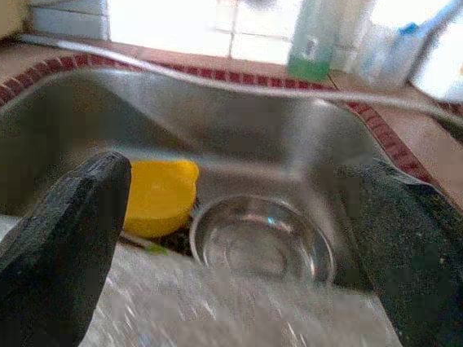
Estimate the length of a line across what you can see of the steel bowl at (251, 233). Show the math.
Actual size ~ 15.7 cm
Edges: (195, 221), (330, 251)
Apparent size = sqrt((330 - 195)**2 + (251 - 221)**2) = 138 px
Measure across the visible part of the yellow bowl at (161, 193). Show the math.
Actual size ~ 9.5 cm
Edges: (156, 238), (166, 160)
Apparent size = sqrt((166 - 156)**2 + (238 - 160)**2) = 79 px
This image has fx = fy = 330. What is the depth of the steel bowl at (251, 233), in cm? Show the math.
Distance = focal length * actual size / apparent size = 330 * 15.7 / 138 = 37.5 cm
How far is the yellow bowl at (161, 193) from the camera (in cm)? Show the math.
Distance = focal length * actual size / apparent size = 330 * 9.5 / 79 = 39.7 cm
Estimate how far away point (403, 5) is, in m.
0.426
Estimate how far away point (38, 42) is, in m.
0.435
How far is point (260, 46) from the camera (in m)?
0.477
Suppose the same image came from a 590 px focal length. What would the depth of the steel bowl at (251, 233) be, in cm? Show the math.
Distance = focal length * actual size / apparent size = 590 * 15.7 / 138 = 67.1 cm
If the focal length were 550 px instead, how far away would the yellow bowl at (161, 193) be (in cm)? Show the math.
Distance = focal length * actual size / apparent size = 550 * 9.5 / 79 = 66.1 cm
